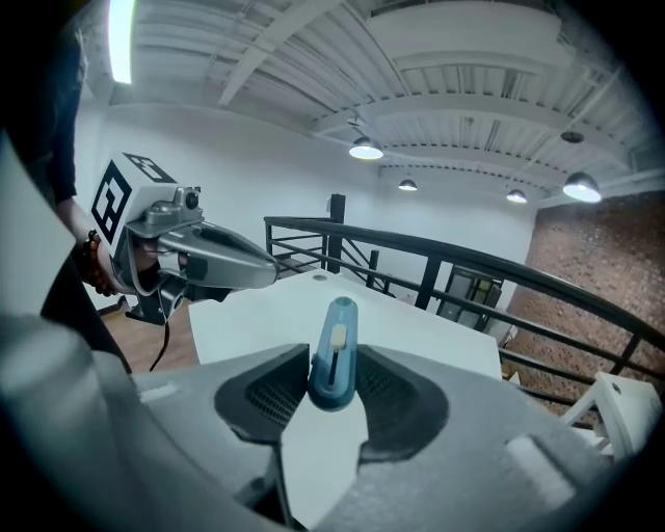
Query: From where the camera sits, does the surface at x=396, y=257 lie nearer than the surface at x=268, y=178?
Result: No.
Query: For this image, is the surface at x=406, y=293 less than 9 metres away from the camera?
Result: Yes.
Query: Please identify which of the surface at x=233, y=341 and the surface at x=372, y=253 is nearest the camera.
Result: The surface at x=233, y=341.
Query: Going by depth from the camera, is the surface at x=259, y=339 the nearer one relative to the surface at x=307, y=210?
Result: Yes.
